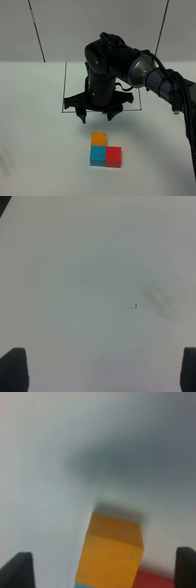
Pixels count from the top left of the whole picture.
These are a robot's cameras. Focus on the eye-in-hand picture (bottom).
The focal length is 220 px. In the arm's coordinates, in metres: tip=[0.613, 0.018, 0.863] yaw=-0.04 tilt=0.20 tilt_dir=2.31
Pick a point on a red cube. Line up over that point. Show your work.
Red cube: pixel (153, 587)
Spot straight below the gripper: (107, 515)
Gap right in the image: about 0.041 m
Gap up in the image: about -0.061 m
Image right, in the arm's axes = (cos(yaw), sin(yaw)) = (cos(-0.04), sin(-0.04)) = (0.999, -0.040)
Image up, in the arm's axes = (-sin(yaw), cos(yaw)) = (0.040, 0.999)
Move = gap right * image right + gap up * image up = 0.041 * (0.999, -0.040) + (-0.061) * (0.040, 0.999) = (0.039, -0.063) m
New position = tip + move = (0.613, 0.018) + (0.039, -0.063) = (0.652, -0.045) m
Length of the move = sqrt(0.039^2 + (-0.063)^2) = 0.074 m
Lined up already (within 0.02 m)? 0.074 >= 0.02, so no
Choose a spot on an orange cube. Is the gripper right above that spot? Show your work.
Orange cube: pixel (111, 550)
Spot straight below the gripper: (107, 515)
Gap right in the image: about 0.005 m
Gap up in the image: about -0.014 m
Image right, in the arm's axes = (cos(yaw), sin(yaw)) = (cos(-0.04), sin(-0.04)) = (0.999, -0.040)
Image up, in the arm's axes = (-sin(yaw), cos(yaw)) = (0.040, 0.999)
Move = gap right * image right + gap up * image up = 0.005 * (0.999, -0.040) + (-0.014) * (0.040, 0.999) = (0.004, -0.014) m
New position = tip + move = (0.613, 0.018) + (0.004, -0.014) = (0.617, 0.004) m
Length of the move = sqrt(0.004^2 + (-0.014)^2) = 0.015 m
Lined up (within 0.02 m)? 0.015 < 0.02, so yes
